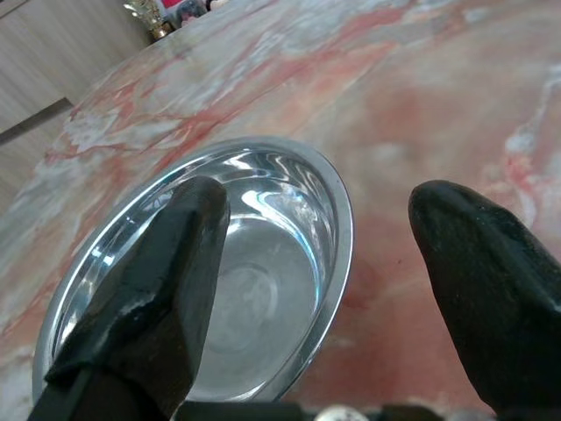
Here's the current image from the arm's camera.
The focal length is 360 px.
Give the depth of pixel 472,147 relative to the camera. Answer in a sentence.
The depth of pixel 472,147 is 17.5 centimetres.
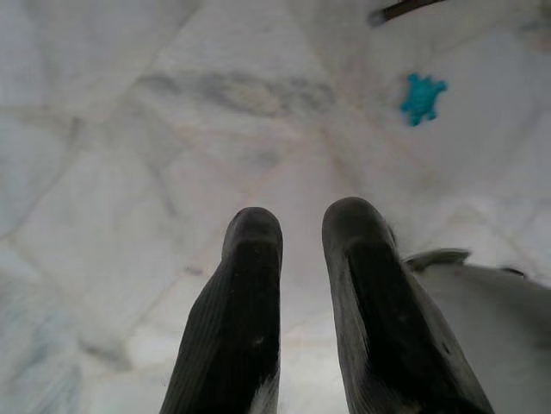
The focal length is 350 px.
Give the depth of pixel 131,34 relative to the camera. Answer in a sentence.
The depth of pixel 131,34 is 74.9 centimetres.
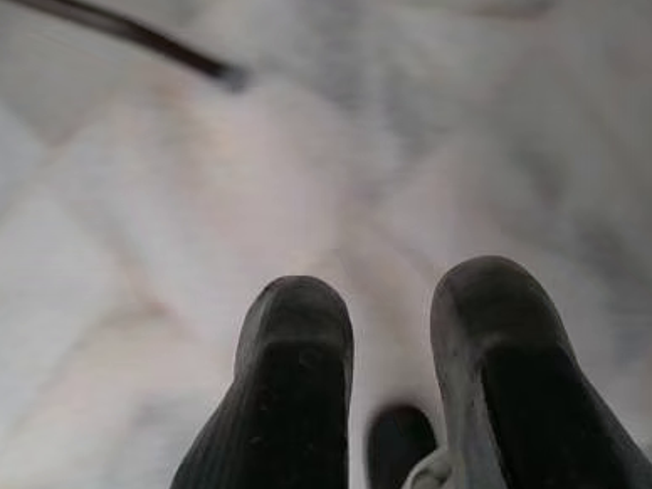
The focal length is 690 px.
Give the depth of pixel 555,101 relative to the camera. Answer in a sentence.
The depth of pixel 555,101 is 76.4 centimetres.
